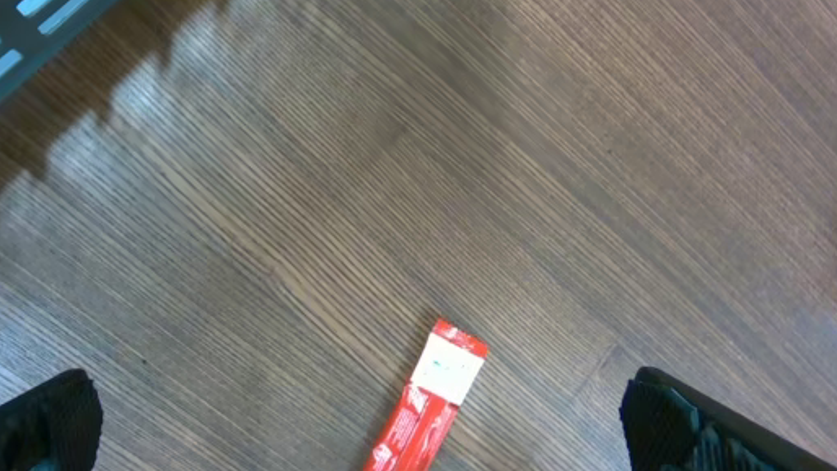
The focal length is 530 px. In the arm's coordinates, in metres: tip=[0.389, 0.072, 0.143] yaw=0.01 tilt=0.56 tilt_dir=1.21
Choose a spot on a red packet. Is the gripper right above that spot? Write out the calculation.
Red packet: at (451, 359)
Spot straight below the gripper: (288, 303)
Gap right in the picture ≈ 0.079 m
Gap up in the picture ≈ -0.027 m
Picture right, in the arm's axes = (cos(yaw), sin(yaw)) = (cos(0.01), sin(0.01)) = (1.000, 0.010)
Picture up, in the arm's axes = (-sin(yaw), cos(yaw)) = (-0.010, 1.000)
Move = gap right · picture right + gap up · picture up = 0.079 · (1.000, 0.010) + (-0.027) · (-0.010, 1.000) = (0.079, -0.026) m
New position = tip + move = (0.389, 0.072) + (0.079, -0.026) = (0.468, 0.046) m
Distance to move = √(0.079² + (-0.026)²) = 0.083 m
Lined up (within 0.02 m)? 0.083 ≥ 0.02, so no
